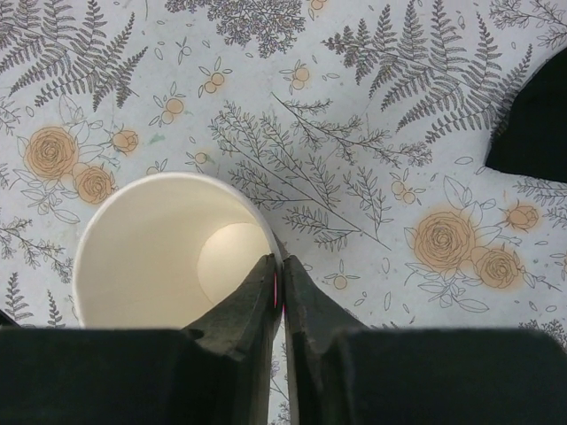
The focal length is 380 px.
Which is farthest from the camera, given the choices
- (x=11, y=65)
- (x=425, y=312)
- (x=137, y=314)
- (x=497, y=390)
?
(x=11, y=65)

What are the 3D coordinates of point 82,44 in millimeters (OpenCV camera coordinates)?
(-150, -125, 284)

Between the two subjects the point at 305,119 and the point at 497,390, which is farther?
the point at 305,119

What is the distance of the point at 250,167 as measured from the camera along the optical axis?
0.27 metres

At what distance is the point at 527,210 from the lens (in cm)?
26.4

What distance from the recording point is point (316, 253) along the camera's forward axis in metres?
0.27

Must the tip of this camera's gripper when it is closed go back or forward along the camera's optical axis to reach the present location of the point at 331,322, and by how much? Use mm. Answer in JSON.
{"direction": "back", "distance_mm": 67}

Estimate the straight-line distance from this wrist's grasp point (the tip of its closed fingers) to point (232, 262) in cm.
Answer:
7.2

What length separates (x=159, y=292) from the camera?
0.19m

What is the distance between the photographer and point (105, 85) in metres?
0.28

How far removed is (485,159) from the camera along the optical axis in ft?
0.88

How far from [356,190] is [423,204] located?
0.154ft

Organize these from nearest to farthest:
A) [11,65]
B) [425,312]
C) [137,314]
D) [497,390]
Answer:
[497,390] < [137,314] < [425,312] < [11,65]

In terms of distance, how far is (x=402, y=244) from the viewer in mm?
267

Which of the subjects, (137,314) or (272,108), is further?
(272,108)

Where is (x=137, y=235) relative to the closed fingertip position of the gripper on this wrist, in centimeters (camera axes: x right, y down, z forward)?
(-6.4, -1.0, 2.3)

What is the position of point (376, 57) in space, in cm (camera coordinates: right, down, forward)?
(6.6, -11.1, 27.4)

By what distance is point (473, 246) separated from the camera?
0.26m

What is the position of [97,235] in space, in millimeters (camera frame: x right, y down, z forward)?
(-75, 10, 154)

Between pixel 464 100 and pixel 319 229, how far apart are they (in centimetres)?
13.7

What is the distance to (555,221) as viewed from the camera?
0.26m

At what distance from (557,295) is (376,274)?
0.12m

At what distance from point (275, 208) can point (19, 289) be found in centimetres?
19.8

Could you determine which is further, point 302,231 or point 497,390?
point 302,231

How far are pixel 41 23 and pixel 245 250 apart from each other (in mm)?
241

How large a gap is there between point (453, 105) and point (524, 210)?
0.09 m

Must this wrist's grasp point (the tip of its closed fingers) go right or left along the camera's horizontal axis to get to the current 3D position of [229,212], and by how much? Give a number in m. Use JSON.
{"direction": "left", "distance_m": 0.026}
